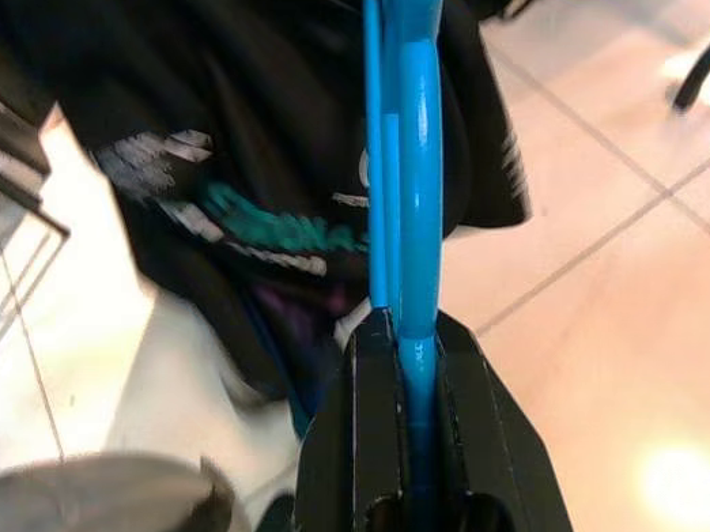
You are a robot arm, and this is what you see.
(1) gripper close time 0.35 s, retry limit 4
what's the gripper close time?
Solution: 0.35 s
(2) The spot at x=411, y=139: more than 10 centimetres from the lens or not? Answer yes or no.
Solution: No.
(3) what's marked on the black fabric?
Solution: white and teal lettering
(4) Depth of the point at x=401, y=161 from the viewer? No need to be exact.
Solution: 8 centimetres.
(5) The point at x=483, y=427 is it farther from camera than the point at x=31, y=370? Answer yes or no.
Solution: No.
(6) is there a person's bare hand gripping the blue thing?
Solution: no, not a hand
(7) Which of the point at x=646, y=26 and the point at x=665, y=343 is at the greater distance from the camera?
Solution: The point at x=646, y=26.
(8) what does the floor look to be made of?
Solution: It looks like glossy, pale tiles.
